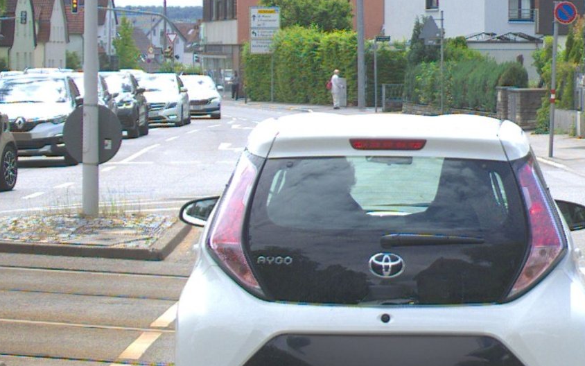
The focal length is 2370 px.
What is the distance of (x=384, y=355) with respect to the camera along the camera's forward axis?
8.46 metres

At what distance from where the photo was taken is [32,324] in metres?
15.6

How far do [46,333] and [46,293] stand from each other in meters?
2.62

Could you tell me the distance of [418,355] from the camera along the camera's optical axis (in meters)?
8.48

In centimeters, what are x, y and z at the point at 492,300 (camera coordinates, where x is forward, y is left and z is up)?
(849, -71, -42)

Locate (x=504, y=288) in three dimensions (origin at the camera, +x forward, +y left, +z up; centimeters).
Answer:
(846, -76, -38)

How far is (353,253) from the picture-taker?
857cm

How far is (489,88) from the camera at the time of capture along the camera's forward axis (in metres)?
73.6

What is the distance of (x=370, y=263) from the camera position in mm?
8551

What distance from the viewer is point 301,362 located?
8483 millimetres

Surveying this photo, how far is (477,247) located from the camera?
342 inches

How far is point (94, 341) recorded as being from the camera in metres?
14.7

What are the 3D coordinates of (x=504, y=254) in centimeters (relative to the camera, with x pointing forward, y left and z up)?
(851, -76, -26)
